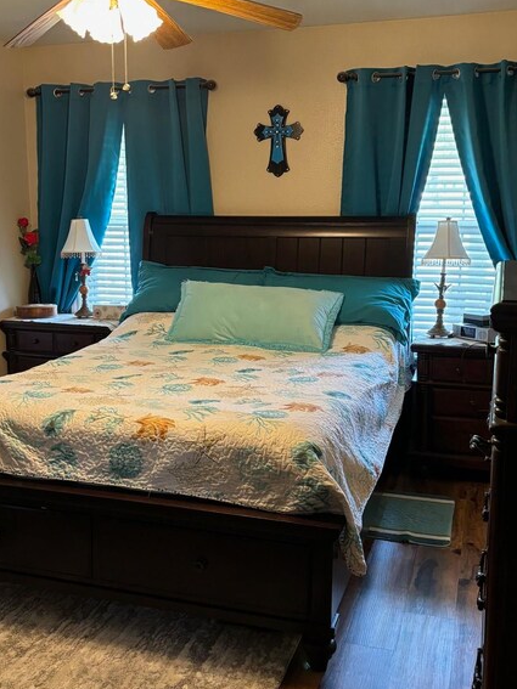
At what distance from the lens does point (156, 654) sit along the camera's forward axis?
2.59m

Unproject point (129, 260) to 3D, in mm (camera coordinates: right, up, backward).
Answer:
(-848, 552, -5087)

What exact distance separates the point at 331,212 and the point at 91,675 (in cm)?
303

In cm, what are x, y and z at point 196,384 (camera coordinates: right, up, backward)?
(-25, -16, -314)

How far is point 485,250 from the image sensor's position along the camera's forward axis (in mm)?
4513

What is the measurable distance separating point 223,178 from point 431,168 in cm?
124

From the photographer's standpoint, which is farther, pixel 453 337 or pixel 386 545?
pixel 453 337

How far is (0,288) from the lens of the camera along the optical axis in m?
4.91

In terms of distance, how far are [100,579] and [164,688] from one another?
0.46 metres

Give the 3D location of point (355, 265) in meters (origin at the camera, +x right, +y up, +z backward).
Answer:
(0.55, 0.45, -4.52)

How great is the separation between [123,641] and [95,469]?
594 mm

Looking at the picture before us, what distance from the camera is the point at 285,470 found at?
8.11ft

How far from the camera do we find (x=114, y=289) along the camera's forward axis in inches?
203

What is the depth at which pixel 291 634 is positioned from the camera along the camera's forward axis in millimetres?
2658

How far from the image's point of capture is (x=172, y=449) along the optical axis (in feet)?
8.44

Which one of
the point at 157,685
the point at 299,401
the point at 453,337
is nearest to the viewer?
the point at 157,685

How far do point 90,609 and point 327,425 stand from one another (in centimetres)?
112

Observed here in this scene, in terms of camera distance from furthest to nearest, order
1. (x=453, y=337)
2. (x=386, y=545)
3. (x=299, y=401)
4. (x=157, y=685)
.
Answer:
(x=453, y=337) → (x=386, y=545) → (x=299, y=401) → (x=157, y=685)

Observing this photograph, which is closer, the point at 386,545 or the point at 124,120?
the point at 386,545

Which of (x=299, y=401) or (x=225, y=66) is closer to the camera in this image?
(x=299, y=401)

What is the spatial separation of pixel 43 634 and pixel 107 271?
9.55ft

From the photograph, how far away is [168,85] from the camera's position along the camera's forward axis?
473cm

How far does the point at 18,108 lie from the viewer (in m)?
5.02
